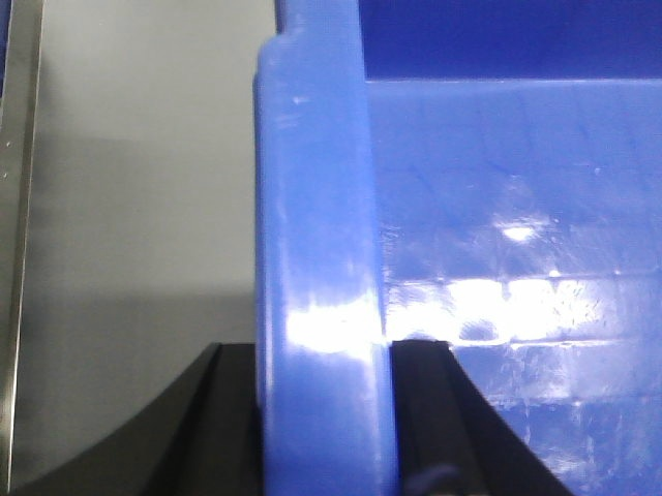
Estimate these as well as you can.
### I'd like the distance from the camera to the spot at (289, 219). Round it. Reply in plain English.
Around 9 centimeters.

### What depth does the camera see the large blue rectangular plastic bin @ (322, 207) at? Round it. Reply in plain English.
About 9 centimeters.

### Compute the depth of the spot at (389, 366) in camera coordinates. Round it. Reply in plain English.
Its depth is about 8 centimeters.

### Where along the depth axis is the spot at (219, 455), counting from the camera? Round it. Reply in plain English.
Estimated at 7 centimeters.

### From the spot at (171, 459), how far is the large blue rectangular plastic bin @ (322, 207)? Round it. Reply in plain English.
Just about 4 centimeters.

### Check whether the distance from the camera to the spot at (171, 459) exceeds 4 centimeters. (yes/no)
Yes

